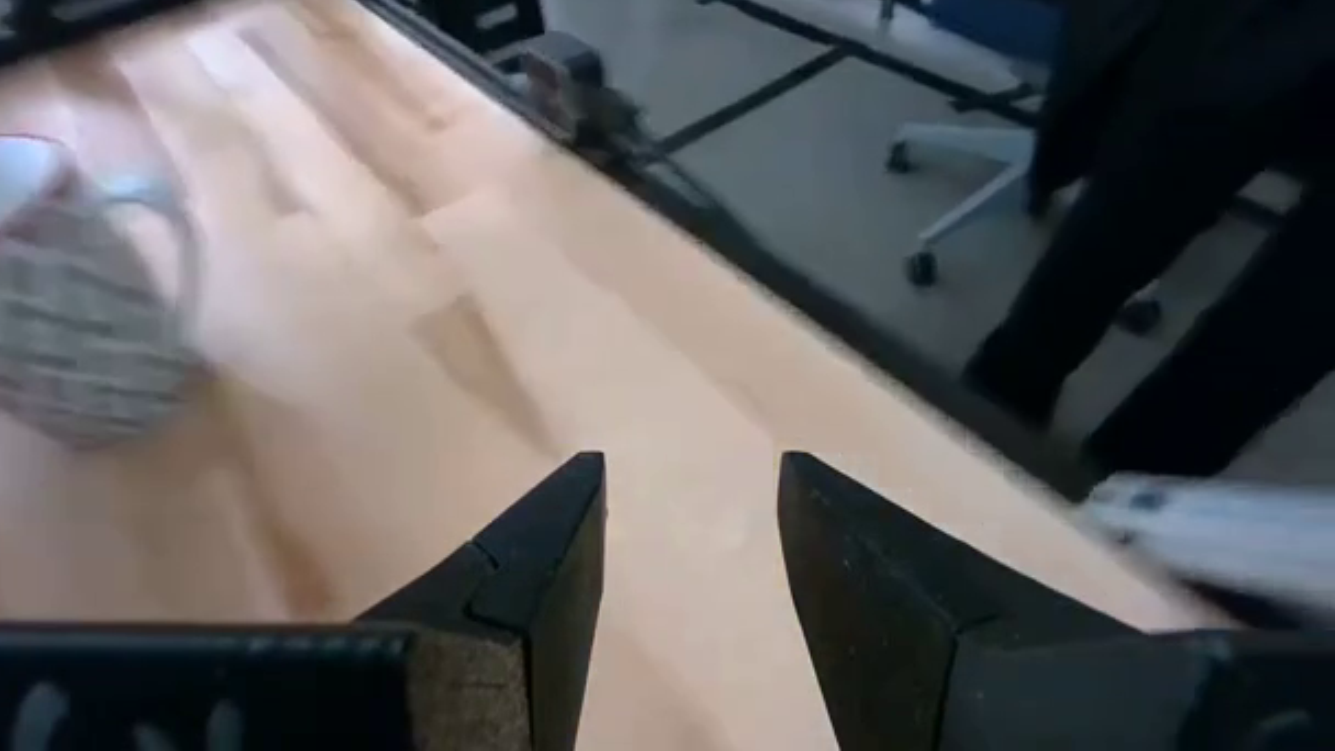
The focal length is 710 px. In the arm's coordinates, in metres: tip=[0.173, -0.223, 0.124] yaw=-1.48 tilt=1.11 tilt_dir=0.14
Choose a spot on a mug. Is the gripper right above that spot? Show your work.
Mug: pixel (40, 290)
Where the gripper would land: (714, 741)
Error right in the picture: about -0.221 m
Error up in the picture: about 0.121 m
Picture right, in the arm's axes = (cos(yaw), sin(yaw)) = (cos(-1.48), sin(-1.48)) = (0.091, -0.996)
Picture up, in the arm's axes = (-sin(yaw), cos(yaw)) = (0.996, 0.091)
Move = error right * picture right + error up * picture up = -0.221 * (0.091, -0.996) + 0.121 * (0.996, 0.091) = (0.100, 0.231) m
Target = tip + move = (0.173, -0.223) + (0.100, 0.231) = (0.273, 0.008) m
Distance to move = sqrt(0.100^2 + 0.231^2) = 0.252 m
Lined up (within 0.02 m)? 0.252 >= 0.02, so no
